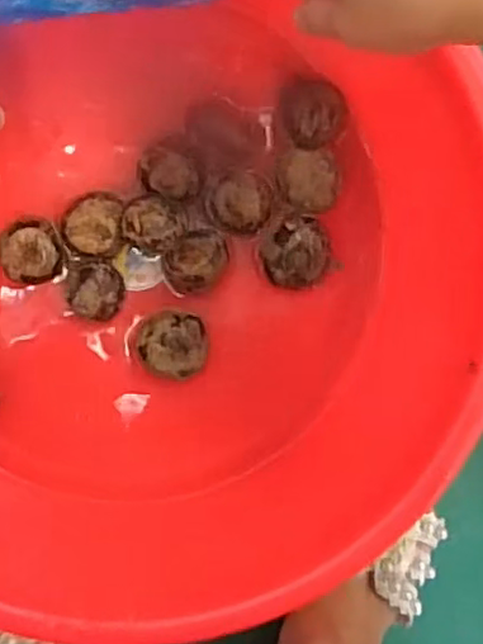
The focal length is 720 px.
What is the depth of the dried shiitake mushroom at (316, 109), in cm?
44.9
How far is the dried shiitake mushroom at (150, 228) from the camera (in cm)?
43.3
